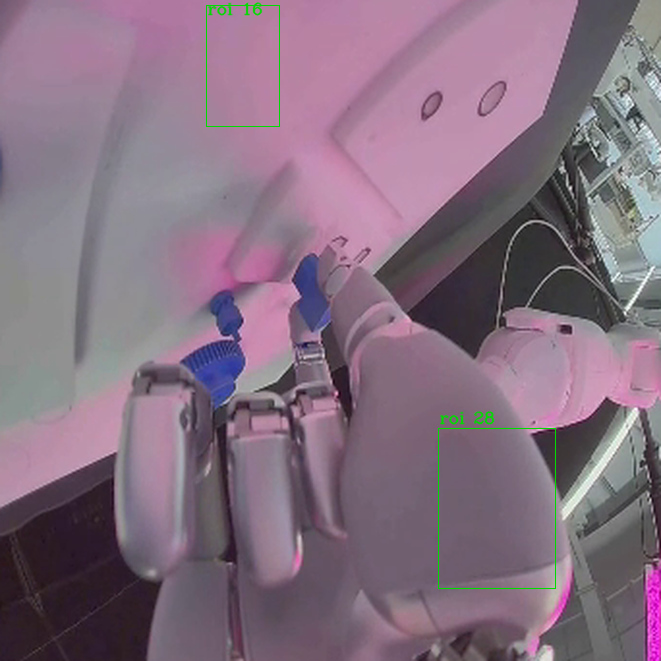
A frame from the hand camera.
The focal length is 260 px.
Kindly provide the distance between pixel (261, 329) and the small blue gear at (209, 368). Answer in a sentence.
The vector from pixel (261, 329) to the small blue gear at (209, 368) has a length of 52mm.

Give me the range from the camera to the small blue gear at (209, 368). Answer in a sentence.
The small blue gear at (209, 368) is at a depth of 159mm.

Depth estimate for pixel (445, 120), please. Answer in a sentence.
Pixel (445, 120) is at a depth of 110mm.

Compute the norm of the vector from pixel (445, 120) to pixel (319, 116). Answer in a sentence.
The segment joining pixel (445, 120) and pixel (319, 116) has a length of 70mm.

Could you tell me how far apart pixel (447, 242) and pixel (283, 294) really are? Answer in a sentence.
A string stretched from pixel (447, 242) to pixel (283, 294) would measure 258mm.

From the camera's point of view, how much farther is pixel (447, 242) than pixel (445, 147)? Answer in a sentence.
Depth-wise, pixel (447, 242) exceeds pixel (445, 147) by 199mm.

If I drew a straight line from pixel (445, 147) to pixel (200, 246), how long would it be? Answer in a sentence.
In the real scene, pixel (445, 147) and pixel (200, 246) are separated by 137mm, point to point.

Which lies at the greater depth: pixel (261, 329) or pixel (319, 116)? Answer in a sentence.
Ranking pixel (261, 329) and pixel (319, 116) by depth, the farther comes out as pixel (261, 329).

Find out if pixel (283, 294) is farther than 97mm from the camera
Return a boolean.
True

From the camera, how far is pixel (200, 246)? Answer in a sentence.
The distance between the camera and pixel (200, 246) comes out to 99mm.

